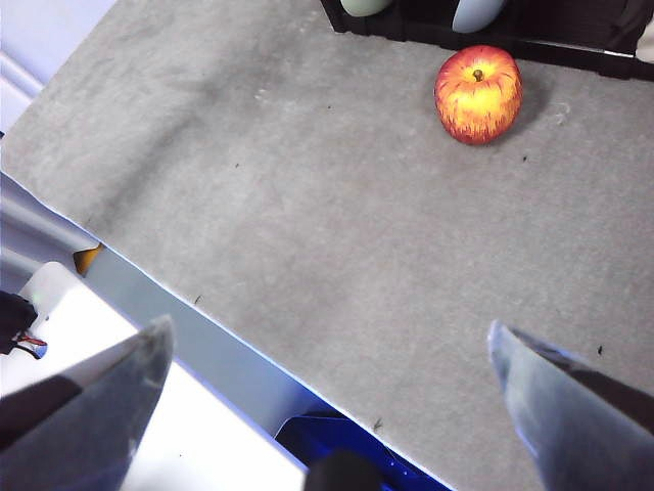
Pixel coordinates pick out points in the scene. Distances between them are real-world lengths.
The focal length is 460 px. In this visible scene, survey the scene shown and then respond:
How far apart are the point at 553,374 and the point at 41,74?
1.580 m

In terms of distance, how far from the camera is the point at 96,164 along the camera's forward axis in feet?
2.031

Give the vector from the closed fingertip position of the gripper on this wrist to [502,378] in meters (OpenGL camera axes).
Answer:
(0.046, -0.011, 0.008)

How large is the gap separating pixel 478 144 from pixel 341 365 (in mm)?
227

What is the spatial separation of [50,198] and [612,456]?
699 mm

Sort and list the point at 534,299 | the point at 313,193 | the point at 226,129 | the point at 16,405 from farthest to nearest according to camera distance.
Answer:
the point at 226,129 > the point at 313,193 > the point at 534,299 > the point at 16,405

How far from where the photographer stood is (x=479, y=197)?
0.389 meters

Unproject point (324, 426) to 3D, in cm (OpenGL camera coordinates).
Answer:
(-2.4, -40.5, -102.6)

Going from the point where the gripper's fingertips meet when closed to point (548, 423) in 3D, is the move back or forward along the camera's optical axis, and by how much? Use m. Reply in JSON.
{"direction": "back", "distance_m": 0.028}

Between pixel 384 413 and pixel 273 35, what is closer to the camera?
pixel 384 413

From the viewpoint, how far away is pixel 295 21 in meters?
0.589

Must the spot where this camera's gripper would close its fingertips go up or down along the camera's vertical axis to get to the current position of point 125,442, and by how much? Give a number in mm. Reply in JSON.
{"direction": "down", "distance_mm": 19}

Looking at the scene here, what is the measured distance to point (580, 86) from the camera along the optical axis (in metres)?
0.398

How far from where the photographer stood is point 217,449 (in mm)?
381

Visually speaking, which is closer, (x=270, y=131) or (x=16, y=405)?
(x=16, y=405)

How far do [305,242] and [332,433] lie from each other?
70.4 centimetres

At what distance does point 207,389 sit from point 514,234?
0.958 feet

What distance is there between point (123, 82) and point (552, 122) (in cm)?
58.9

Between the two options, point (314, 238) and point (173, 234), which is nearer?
point (314, 238)

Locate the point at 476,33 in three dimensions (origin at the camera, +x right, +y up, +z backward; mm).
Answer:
(133, 199, -436)

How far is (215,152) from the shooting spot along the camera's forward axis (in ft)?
1.773

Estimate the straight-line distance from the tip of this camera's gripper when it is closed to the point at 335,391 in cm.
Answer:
24.8

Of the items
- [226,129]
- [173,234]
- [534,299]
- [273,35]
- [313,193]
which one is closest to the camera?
[534,299]

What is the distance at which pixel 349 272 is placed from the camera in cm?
40.5

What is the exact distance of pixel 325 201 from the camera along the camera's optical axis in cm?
45.0

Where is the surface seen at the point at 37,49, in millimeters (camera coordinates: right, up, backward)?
(-821, 536, -1269)

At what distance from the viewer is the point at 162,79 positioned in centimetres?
64.6
